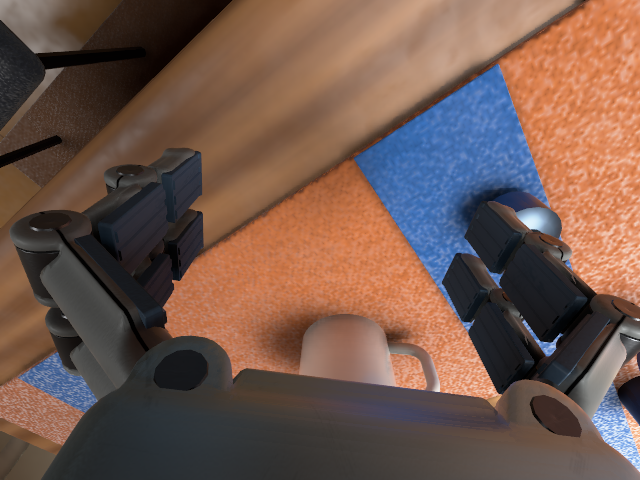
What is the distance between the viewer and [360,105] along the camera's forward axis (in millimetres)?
214

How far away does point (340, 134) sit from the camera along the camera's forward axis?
22.4cm

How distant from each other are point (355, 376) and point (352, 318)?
6.2 centimetres

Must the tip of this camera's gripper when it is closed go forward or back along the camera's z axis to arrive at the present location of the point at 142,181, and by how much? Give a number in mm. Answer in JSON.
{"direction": "back", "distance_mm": 48}

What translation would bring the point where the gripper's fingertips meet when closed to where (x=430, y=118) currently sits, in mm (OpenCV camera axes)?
(63, -70, 56)

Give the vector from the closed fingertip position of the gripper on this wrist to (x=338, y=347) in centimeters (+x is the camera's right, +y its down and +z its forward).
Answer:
(0.9, 9.9, 12.5)

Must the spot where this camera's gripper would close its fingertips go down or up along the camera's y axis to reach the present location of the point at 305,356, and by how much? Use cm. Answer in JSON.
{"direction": "down", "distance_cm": 11.3}

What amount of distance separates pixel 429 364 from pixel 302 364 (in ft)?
0.370

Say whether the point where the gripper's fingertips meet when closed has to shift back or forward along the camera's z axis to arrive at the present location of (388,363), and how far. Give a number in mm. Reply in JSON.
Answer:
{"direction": "forward", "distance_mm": 132}

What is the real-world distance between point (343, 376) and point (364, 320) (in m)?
0.067

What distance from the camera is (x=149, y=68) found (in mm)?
868

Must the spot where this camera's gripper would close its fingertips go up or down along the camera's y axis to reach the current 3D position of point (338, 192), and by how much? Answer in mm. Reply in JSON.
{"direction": "up", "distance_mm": 28}

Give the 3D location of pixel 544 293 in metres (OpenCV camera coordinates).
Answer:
(0.070, 0.017, 0.100)

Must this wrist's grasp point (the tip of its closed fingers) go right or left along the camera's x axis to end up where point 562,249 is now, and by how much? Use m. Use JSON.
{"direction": "right", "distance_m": 0.076}

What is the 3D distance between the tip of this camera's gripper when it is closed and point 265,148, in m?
0.111

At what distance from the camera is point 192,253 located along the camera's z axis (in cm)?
14.1

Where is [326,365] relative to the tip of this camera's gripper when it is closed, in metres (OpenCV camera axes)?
(-0.002, 0.110, 0.114)

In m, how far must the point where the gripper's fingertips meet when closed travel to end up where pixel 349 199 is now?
0.097

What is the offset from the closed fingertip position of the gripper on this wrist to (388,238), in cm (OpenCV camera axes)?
(4.8, 0.6, 11.1)

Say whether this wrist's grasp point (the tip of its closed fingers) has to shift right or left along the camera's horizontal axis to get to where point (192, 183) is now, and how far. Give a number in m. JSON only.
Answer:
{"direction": "left", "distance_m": 0.057}
